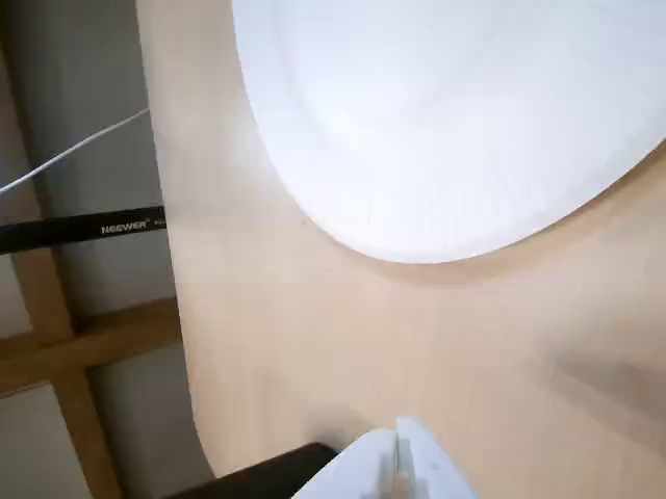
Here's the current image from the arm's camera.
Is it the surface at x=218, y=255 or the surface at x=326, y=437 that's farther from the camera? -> The surface at x=218, y=255 sits farther back.
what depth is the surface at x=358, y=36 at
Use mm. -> 135 mm or so.
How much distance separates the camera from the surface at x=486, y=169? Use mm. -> 106 mm.
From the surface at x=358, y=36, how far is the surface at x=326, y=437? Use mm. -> Close to 208 mm.
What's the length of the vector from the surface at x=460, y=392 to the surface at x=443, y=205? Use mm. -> Approximately 72 mm.
